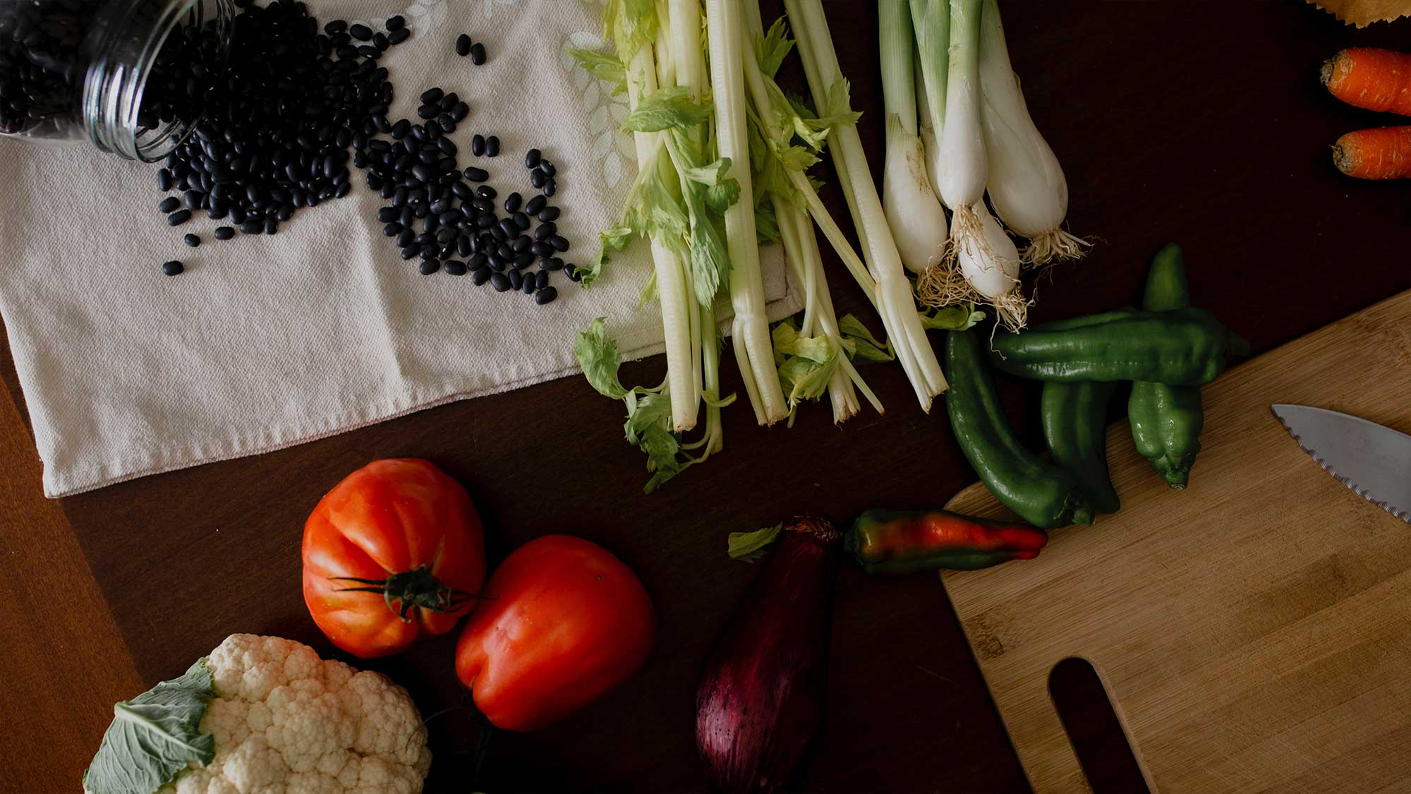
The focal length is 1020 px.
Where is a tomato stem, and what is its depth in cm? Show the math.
Pixel: (412, 591)
Edges: (329, 578), (484, 596)
Size in pixels = sqrt((484 - 329)^2 + (596 - 578)^2) = 156 px
True size: about 6.2 cm
Depth = focal length * true size / size in pixels = 1020 * 6.2 / 156 = 40.5 cm
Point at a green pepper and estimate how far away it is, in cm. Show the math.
Pixel: (1123, 348)
Edges: (993, 356), (1242, 342)
Size in pixels = sqrt((1242 - 993)^2 + (356 - 342)^2) = 249 px
True size: about 11.4 cm
Depth = focal length * true size / size in pixels = 1020 * 11.4 / 249 = 46.7 cm
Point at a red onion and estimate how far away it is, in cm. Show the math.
Pixel: (772, 668)
Edges: (732, 790), (817, 519)
Size in pixels = sqrt((817 - 732)^2 + (790 - 519)^2) = 284 px
True size: about 12.6 cm
Depth = focal length * true size / size in pixels = 1020 * 12.6 / 284 = 45.3 cm
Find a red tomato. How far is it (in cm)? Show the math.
Pixel: (553, 632)
Edges: (475, 704), (626, 567)
Size in pixels = sqrt((626 - 475)^2 + (704 - 567)^2) = 204 px
True size: about 9.0 cm
Depth = focal length * true size / size in pixels = 1020 * 9.0 / 204 = 45.0 cm
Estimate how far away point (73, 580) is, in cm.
48.6
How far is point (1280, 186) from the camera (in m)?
0.51
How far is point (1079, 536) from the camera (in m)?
0.48
